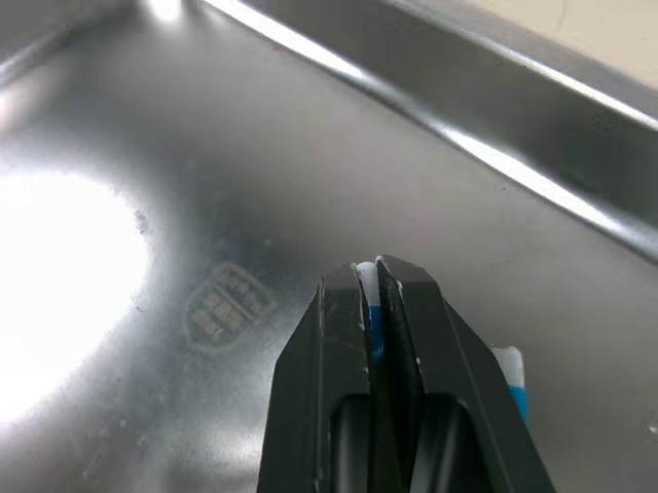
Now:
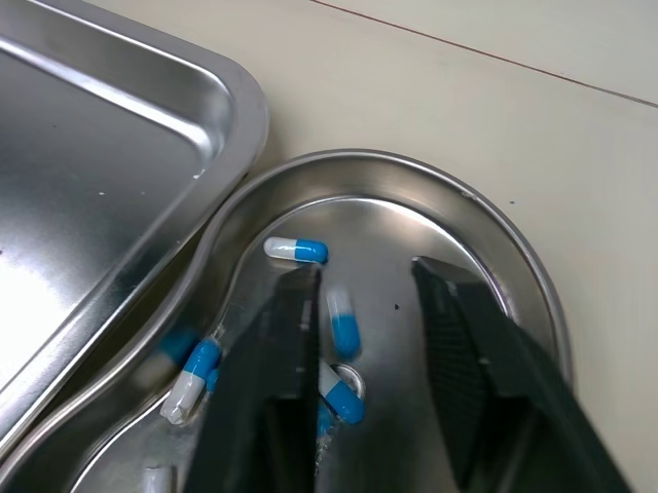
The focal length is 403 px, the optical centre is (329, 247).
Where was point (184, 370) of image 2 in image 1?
out of view
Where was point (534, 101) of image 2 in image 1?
out of view
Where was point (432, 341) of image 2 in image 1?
on the gripper
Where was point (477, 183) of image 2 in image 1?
out of view
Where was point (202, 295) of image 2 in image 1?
out of view
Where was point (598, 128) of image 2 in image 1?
out of view
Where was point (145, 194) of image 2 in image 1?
out of view
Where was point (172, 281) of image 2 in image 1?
out of view
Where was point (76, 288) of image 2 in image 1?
out of view
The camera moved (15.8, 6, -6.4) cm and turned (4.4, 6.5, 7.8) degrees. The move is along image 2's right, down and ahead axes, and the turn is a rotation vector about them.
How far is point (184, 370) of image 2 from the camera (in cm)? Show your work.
Match in image 1: out of view, so can't triangulate
Depth: about 11.8 cm
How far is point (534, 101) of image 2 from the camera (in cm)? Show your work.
Match in image 1: out of view, so can't triangulate
Depth: about 18.1 cm
